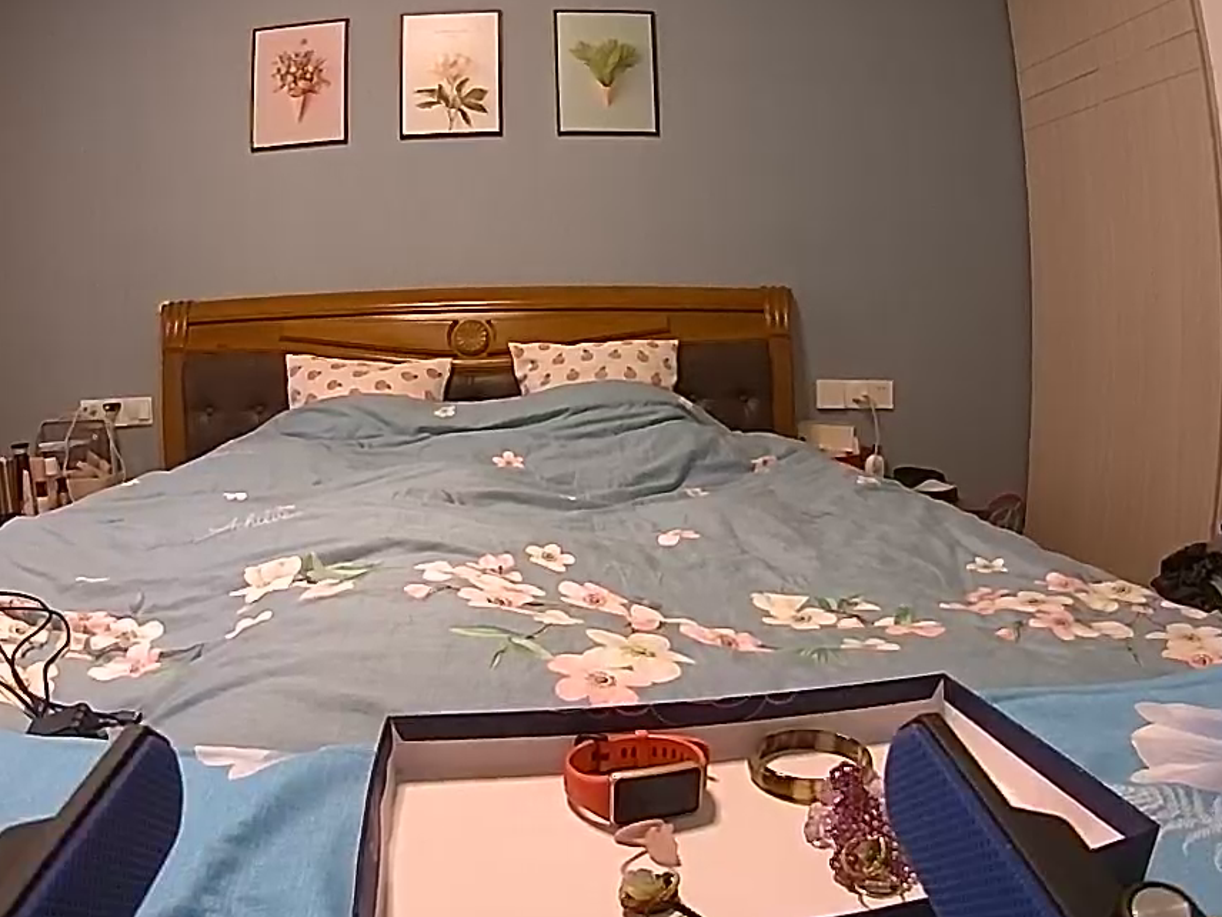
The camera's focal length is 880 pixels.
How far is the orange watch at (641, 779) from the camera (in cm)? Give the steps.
Actual span ≈ 6.2 cm
Edges: (564, 784), (706, 776)
Span in pixels = sqrt((706 - 564)^2 + (784 - 776)^2) = 142 px
Distance = focal length * actual span / span in pixels = 880 * 6.2 / 142 = 38.4 cm
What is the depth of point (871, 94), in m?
2.373
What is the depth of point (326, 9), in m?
2.308
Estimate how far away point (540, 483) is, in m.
1.722
